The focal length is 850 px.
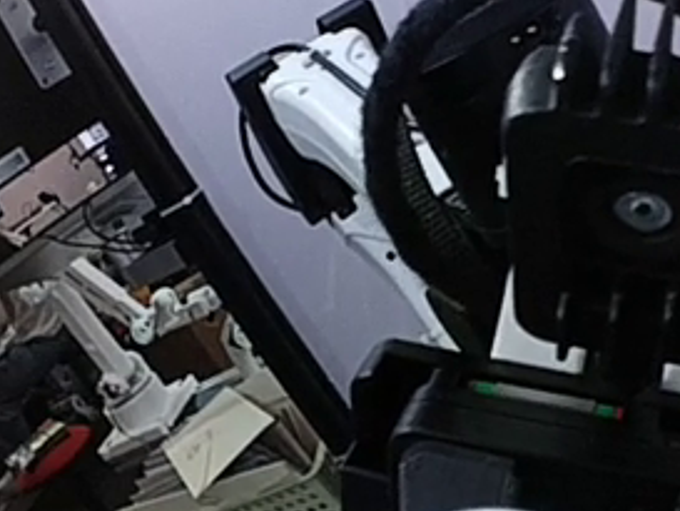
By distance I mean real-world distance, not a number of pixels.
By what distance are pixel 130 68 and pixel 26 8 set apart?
198 mm

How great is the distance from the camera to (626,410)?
15.0 centimetres

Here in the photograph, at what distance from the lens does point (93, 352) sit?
1313 mm

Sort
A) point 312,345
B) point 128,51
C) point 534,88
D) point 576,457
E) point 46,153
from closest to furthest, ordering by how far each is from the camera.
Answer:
point 534,88 < point 576,457 < point 128,51 < point 312,345 < point 46,153

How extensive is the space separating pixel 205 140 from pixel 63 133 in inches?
8.29

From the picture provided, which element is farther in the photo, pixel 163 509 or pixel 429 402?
pixel 163 509

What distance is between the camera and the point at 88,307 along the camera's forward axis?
131.0 centimetres

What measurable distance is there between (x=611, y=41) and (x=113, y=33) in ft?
2.169

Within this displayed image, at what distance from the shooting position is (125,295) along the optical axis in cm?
127.3

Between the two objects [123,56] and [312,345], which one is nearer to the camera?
[123,56]

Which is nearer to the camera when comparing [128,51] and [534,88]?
[534,88]

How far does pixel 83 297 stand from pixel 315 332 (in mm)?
658

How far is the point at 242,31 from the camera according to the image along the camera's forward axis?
66.5 centimetres

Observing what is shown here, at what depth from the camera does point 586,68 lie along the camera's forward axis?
0.095 m

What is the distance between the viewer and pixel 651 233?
103 millimetres

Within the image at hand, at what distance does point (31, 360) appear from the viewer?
3277 millimetres

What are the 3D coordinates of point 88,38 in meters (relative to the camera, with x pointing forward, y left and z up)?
(0.685, 0.215, 0.178)

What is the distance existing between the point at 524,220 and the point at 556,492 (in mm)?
58

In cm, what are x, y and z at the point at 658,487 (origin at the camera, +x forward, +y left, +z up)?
(13.4, -5.3, -4.0)

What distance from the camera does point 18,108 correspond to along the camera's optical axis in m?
0.811

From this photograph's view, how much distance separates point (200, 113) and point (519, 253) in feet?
2.022

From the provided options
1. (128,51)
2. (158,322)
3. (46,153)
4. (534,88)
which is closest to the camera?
(534,88)

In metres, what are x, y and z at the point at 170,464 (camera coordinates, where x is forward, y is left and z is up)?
(0.926, 0.193, -0.230)
